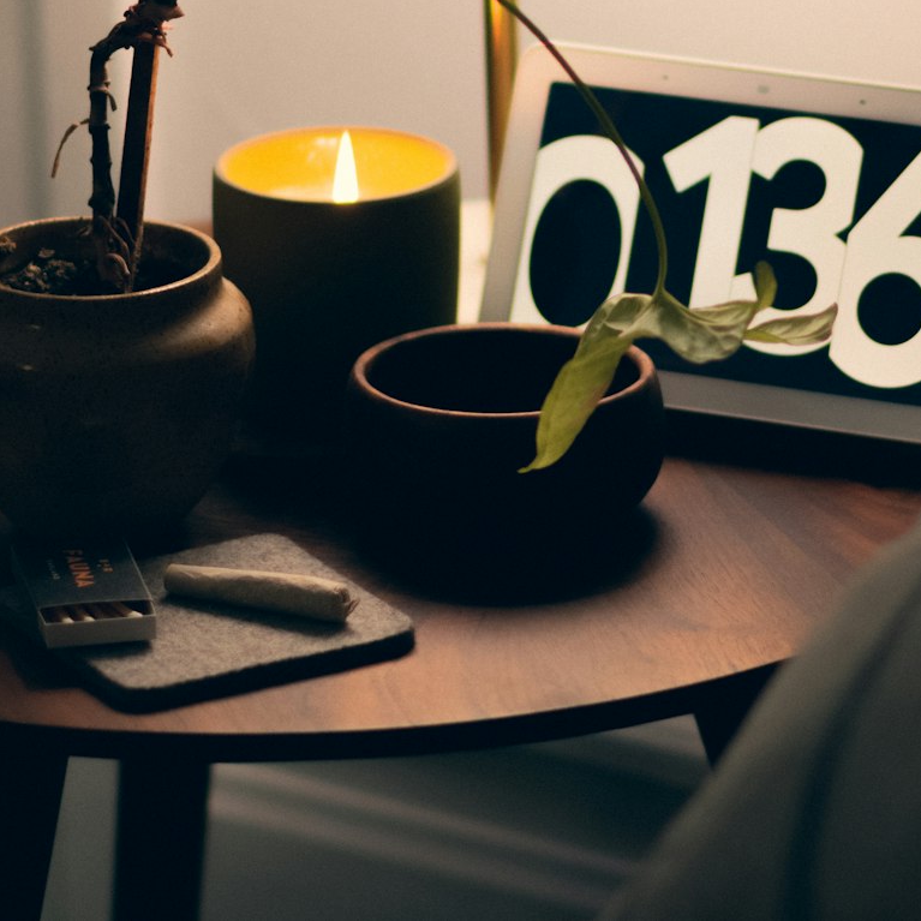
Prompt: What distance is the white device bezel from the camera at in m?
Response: around 0.898 metres

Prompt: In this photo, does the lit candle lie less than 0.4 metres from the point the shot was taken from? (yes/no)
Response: no

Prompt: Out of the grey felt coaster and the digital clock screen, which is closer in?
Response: the grey felt coaster

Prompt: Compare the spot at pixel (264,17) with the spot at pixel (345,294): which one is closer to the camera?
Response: the spot at pixel (345,294)

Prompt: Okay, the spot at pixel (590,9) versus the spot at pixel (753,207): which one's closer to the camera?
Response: the spot at pixel (753,207)

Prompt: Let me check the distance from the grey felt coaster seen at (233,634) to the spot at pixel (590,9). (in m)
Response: around 0.508 metres

